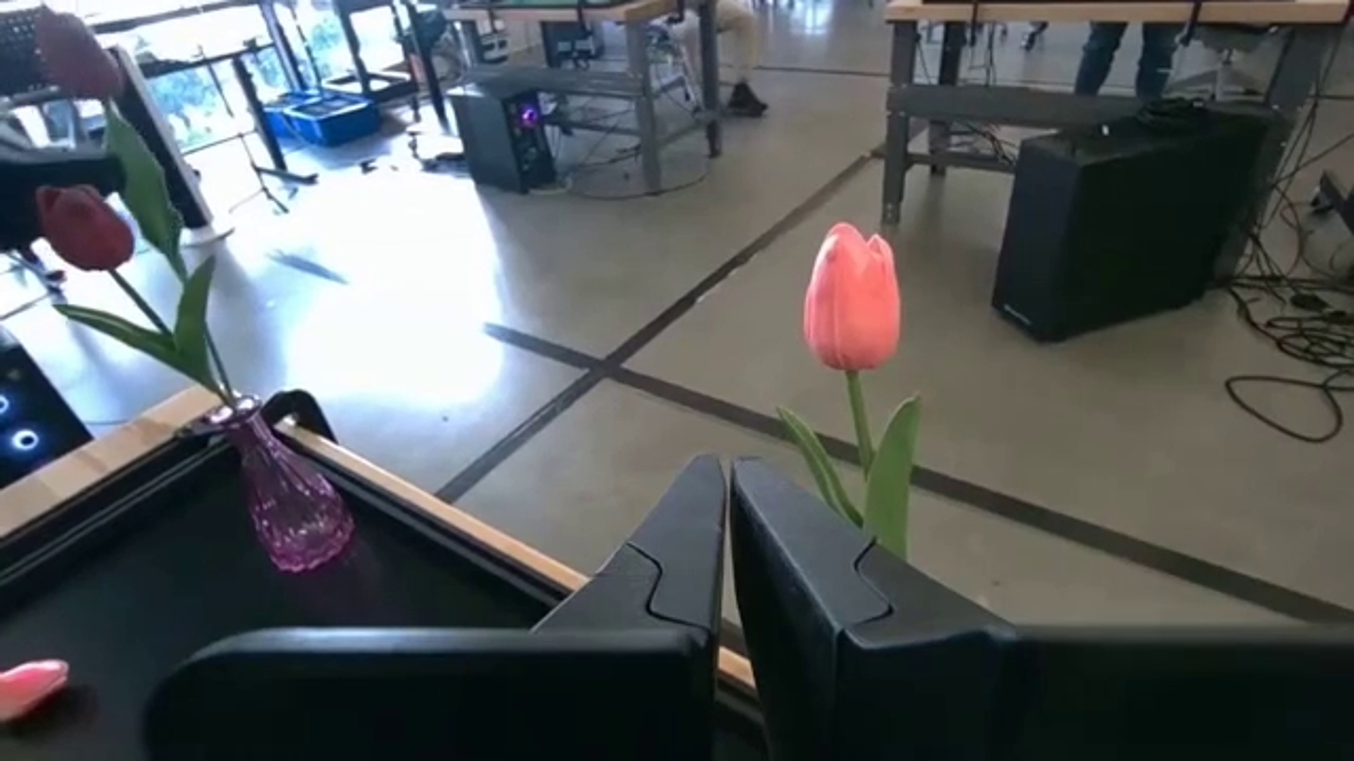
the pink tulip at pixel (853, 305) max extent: 48 mm
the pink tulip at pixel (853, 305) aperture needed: 30 mm
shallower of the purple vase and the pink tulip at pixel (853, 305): The pink tulip
